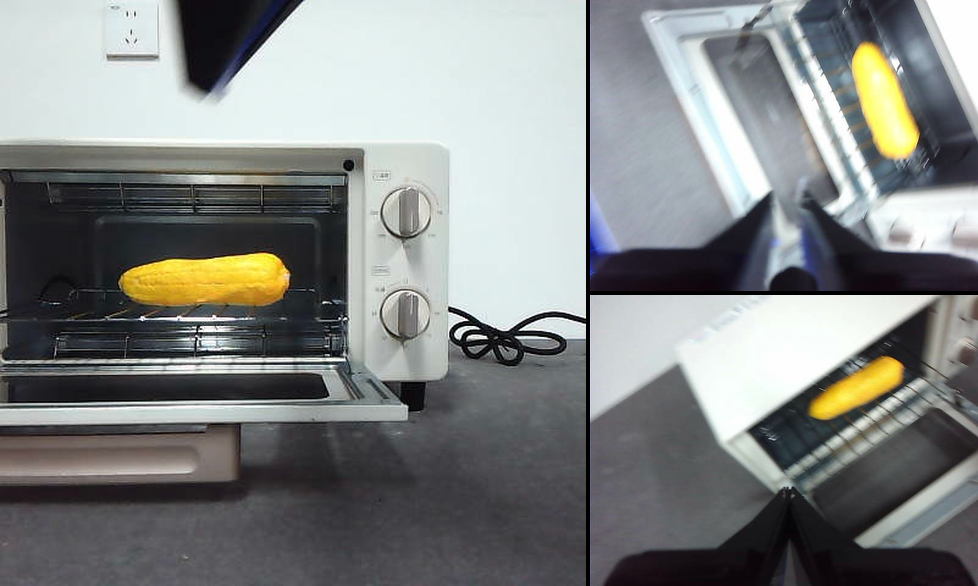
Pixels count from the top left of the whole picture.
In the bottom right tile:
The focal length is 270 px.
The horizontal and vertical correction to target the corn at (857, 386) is 0.080 metres to the right and 0.017 metres up.
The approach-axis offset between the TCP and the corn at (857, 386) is 0.222 metres.
